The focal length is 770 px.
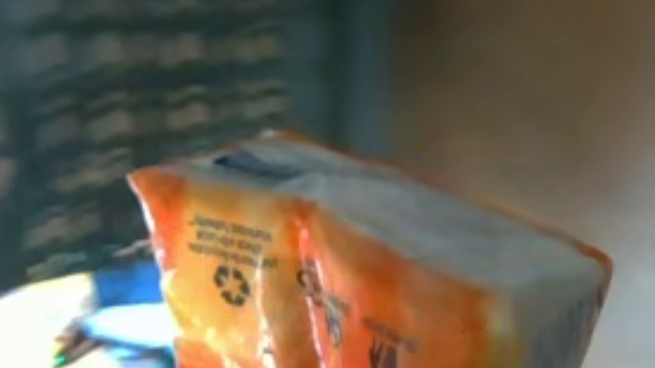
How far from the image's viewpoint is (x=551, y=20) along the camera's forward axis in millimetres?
305

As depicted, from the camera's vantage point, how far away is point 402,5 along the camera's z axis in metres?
0.47

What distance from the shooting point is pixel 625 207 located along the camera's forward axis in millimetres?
250

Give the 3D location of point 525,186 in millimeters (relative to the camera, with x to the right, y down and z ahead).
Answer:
(88, 1, 336)

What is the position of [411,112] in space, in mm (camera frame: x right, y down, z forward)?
(57, -46, 512)

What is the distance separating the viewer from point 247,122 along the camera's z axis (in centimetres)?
47.0

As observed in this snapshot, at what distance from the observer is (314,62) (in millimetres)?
473

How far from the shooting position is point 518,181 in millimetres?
345

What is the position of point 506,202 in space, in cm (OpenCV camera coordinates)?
(8.6, 0.9, 36.0)

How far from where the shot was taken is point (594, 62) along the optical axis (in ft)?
0.88

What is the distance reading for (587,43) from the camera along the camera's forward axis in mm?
275

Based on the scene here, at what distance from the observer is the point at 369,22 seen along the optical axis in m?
0.48
